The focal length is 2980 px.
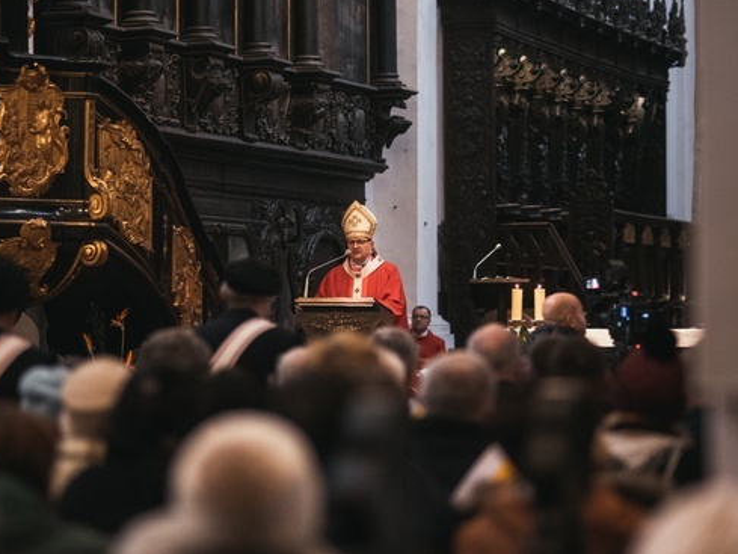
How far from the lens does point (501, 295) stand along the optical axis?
2912 centimetres

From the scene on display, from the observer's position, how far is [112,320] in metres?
22.9

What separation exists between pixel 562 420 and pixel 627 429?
14.7ft

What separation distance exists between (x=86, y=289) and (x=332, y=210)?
10.7 meters

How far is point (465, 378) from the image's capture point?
32.6ft

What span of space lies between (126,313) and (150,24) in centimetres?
453

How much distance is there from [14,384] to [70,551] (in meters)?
5.15

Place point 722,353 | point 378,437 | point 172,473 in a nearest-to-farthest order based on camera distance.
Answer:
point 378,437, point 722,353, point 172,473

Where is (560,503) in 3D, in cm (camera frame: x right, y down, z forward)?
(38, 45, 588)

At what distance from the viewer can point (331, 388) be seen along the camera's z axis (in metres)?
7.44

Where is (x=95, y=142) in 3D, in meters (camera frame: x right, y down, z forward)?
(-1.78, -0.88, 19.42)

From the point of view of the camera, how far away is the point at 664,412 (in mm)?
10188

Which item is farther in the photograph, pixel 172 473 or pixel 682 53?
pixel 682 53

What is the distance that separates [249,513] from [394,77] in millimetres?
28779

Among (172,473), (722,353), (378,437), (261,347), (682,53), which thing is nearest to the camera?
(378,437)

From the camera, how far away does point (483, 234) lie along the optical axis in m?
38.3

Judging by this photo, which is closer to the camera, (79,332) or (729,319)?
(729,319)

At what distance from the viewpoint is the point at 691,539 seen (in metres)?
4.37

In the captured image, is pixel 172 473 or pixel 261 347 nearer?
pixel 172 473

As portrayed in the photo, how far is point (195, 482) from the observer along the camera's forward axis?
16.8 ft

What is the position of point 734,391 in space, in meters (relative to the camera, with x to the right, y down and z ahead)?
(0.80, 0.25, 6.49)

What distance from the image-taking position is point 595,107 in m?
48.4

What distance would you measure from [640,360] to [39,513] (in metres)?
4.35
